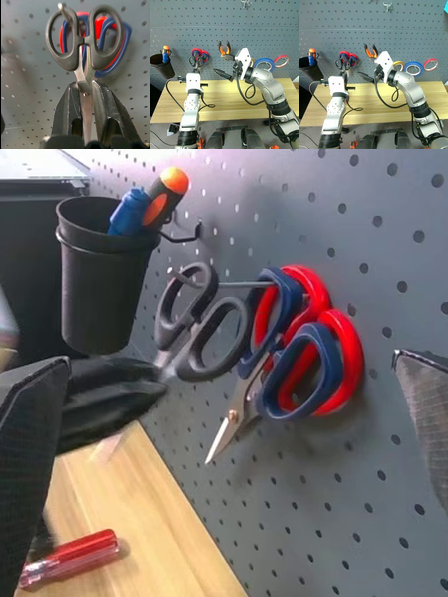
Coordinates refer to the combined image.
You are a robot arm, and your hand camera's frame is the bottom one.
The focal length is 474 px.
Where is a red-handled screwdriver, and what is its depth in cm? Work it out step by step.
Location: (70, 557)
Edges: (62, 544), (73, 574)
Apparent size = √((73 − 62)² + (574 − 544)²) = 32 px
True size ≈ 2.7 cm
Distance = focal length × true size ÷ apparent size = 474 × 2.7 ÷ 32 = 40.0 cm
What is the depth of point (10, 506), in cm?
7.4
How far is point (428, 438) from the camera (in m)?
0.094
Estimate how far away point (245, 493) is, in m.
0.449
